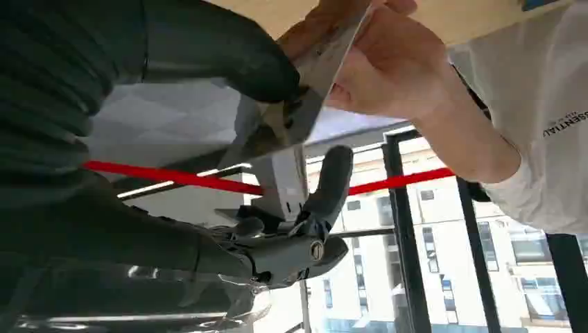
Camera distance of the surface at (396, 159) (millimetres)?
3431 millimetres
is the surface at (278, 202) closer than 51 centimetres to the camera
no
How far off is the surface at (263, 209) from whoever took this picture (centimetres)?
128.1 centimetres
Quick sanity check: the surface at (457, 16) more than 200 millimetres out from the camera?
yes
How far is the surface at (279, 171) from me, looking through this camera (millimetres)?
1328 millimetres
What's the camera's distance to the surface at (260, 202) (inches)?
51.0 inches
